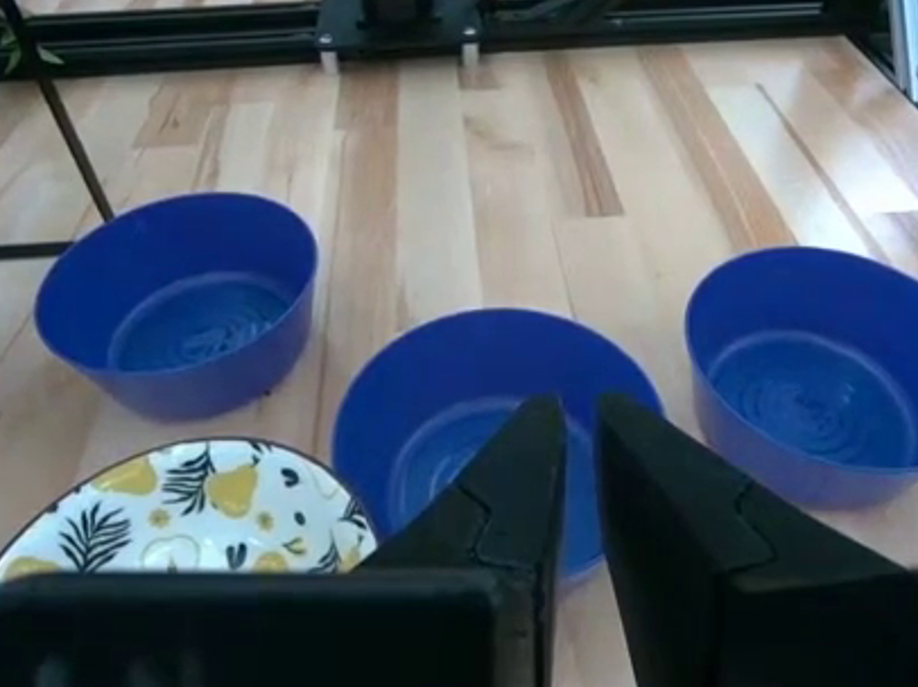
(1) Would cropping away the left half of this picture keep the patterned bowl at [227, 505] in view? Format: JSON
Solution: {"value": "no"}
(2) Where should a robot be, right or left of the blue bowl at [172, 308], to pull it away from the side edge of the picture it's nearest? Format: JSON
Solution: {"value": "right"}
